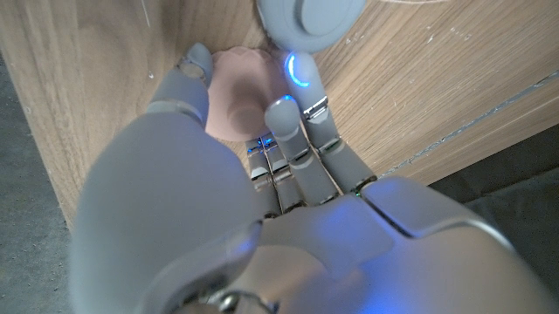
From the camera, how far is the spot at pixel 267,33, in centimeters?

12.1 cm

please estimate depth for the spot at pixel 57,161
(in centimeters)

16.6 cm

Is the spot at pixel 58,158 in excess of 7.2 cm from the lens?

Yes

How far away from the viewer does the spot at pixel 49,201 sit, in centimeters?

74.2 cm

